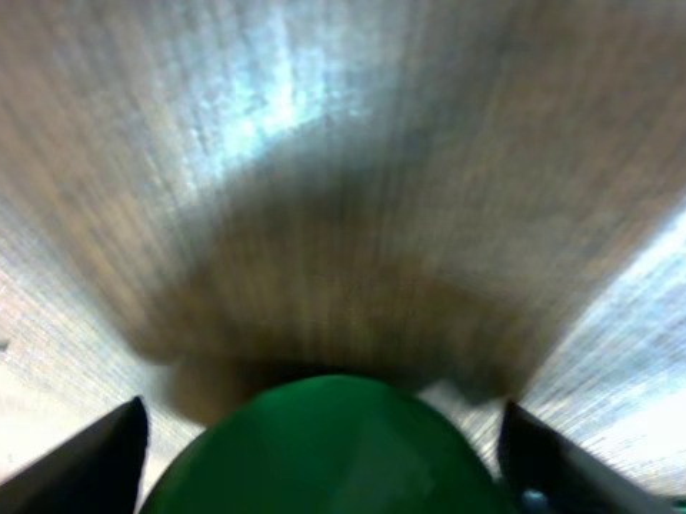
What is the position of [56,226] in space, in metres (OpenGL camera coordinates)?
(-0.037, 0.004, -0.058)

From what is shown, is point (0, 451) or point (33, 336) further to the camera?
point (0, 451)

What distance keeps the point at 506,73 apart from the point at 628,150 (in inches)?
0.55

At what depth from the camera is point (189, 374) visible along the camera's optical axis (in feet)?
0.317

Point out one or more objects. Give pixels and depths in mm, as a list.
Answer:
- green lid (327, 450): 63 mm

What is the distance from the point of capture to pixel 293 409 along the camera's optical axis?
0.229ft

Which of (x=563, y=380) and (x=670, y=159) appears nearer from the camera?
(x=670, y=159)

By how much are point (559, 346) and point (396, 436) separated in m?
0.028

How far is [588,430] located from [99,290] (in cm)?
10.2

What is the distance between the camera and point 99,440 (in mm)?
73

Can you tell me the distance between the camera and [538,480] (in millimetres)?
78

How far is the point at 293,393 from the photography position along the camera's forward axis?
7.3 centimetres

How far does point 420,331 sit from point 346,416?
16 millimetres

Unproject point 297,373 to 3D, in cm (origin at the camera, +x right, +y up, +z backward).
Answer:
(-0.9, -2.3, -9.0)

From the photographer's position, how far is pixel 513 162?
4.3 centimetres

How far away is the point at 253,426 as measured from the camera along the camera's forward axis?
0.226 feet

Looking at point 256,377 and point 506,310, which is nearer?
point 506,310

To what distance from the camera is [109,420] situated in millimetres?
79
